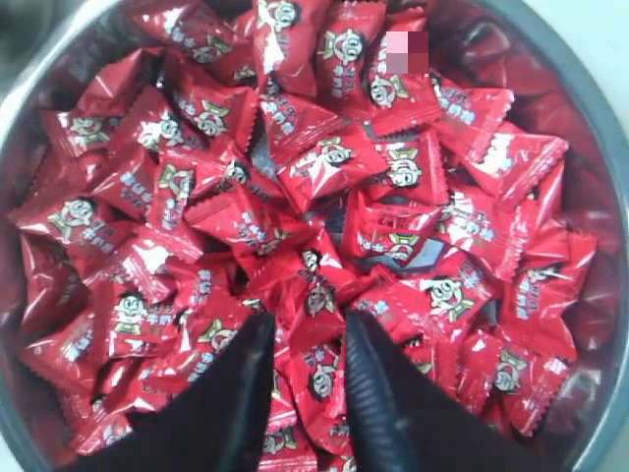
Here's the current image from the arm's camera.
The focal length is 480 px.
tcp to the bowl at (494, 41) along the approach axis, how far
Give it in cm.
7.5 cm
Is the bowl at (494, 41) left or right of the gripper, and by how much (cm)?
6.4 cm right
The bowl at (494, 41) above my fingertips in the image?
yes
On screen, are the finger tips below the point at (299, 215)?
yes
